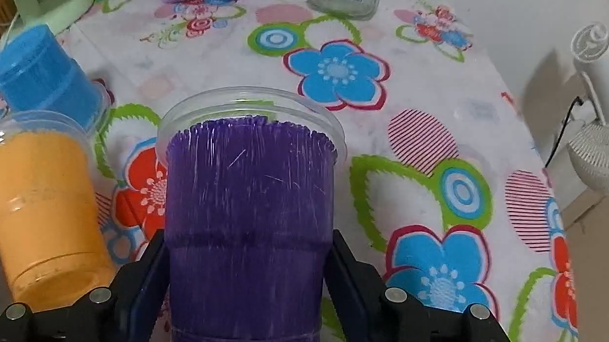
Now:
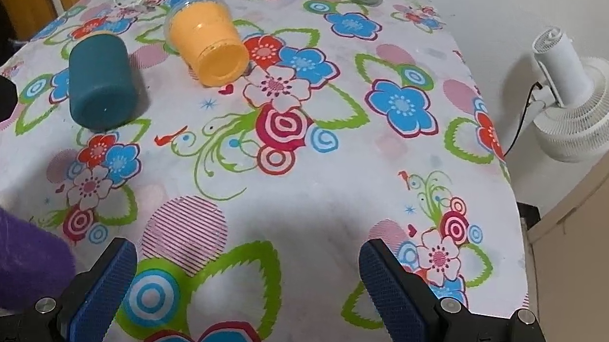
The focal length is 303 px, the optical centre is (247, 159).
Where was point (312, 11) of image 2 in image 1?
[262, 52]
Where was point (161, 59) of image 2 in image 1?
hidden
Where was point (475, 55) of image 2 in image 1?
[495, 59]
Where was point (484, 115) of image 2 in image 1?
[561, 241]
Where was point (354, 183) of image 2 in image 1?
out of view
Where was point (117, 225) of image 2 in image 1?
out of view
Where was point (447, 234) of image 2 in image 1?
out of view
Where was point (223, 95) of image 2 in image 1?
hidden
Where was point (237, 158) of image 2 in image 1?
out of view
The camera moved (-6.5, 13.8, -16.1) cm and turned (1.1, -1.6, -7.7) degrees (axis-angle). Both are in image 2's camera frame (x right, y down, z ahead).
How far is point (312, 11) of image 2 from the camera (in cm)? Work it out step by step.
Match in image 1: (262, 52)
Lens distortion: too large to triangulate
Estimated depth ≈ 40.3 cm
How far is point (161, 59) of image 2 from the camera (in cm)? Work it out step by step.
Match in image 1: hidden, so can't triangulate
Estimated depth ≈ 32.9 cm
